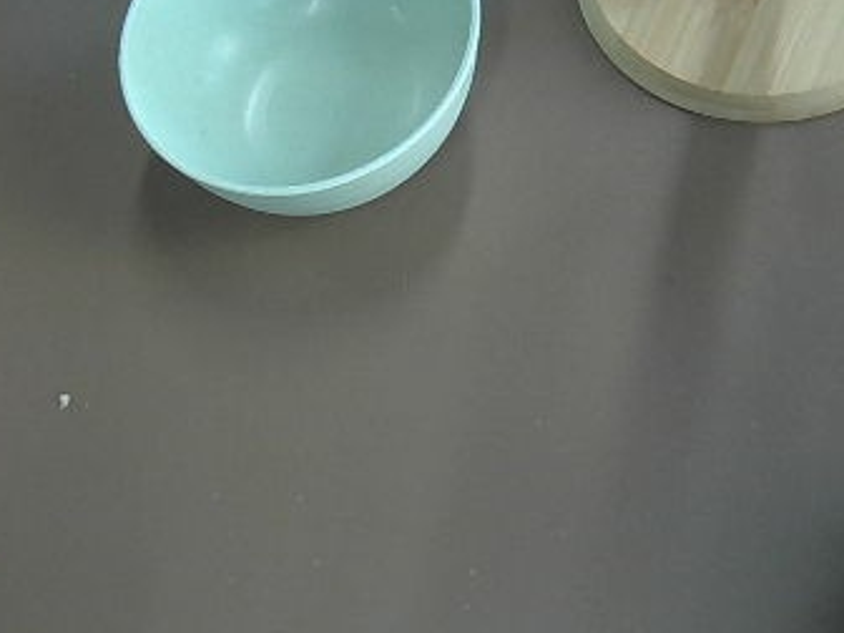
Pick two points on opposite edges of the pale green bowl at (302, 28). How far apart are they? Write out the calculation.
True size ≈ 13.1 cm
Edges: (121, 46), (476, 46)
Size in the image = 476 − 121 = 355 px
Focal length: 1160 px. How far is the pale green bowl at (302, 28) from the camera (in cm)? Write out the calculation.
Depth = focal length × true size / size in the image = 1160 × 13.1 / 355 = 42.8 cm
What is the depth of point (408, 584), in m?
0.404
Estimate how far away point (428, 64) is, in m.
0.447
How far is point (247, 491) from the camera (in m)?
0.425
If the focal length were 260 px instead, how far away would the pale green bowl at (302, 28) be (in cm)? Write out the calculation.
Depth = focal length × true size / size in the image = 260 × 13.1 / 355 = 9.6 cm
